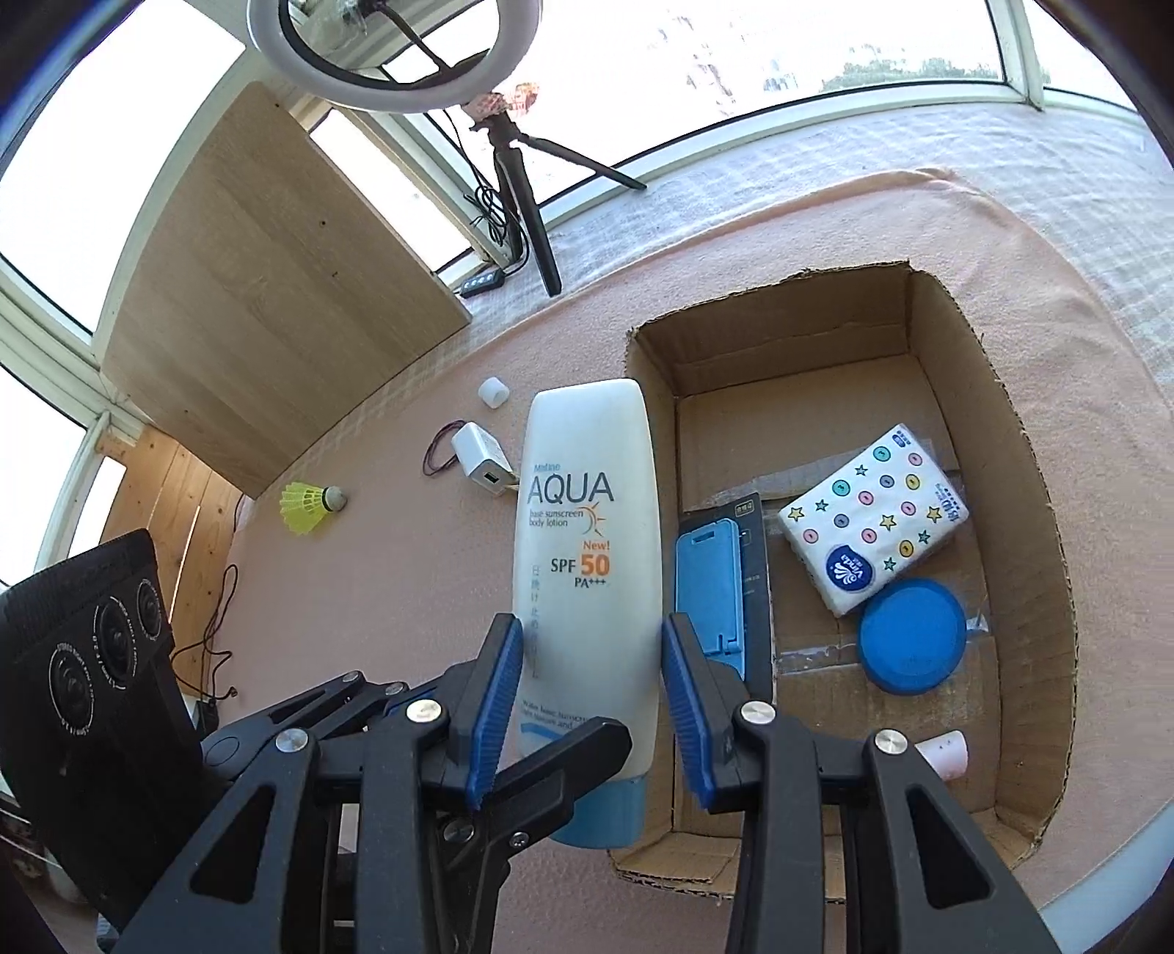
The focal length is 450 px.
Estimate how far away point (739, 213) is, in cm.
33.1
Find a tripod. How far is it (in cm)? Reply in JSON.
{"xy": [515, 187], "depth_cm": 34.3}
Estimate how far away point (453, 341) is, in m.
0.47
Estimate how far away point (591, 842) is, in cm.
11.1
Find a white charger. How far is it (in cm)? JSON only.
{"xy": [483, 459], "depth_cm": 29.7}
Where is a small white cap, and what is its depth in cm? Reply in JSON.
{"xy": [491, 392], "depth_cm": 36.6}
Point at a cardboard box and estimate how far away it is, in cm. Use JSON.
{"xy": [784, 376], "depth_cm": 23.9}
